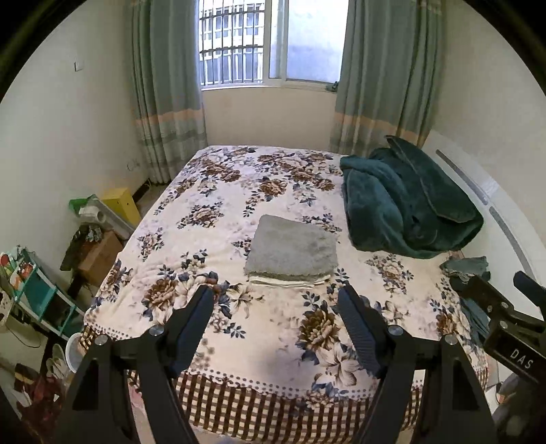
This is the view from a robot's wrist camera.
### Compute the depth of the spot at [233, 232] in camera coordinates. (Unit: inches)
32.9 in

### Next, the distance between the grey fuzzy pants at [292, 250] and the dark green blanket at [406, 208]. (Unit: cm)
55.6 cm

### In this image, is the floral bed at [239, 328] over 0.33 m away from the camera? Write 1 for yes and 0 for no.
1

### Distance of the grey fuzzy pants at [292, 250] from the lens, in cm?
68.1 cm

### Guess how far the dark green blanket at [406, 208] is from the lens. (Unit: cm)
76.9 cm

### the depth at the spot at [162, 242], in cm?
78.2 cm

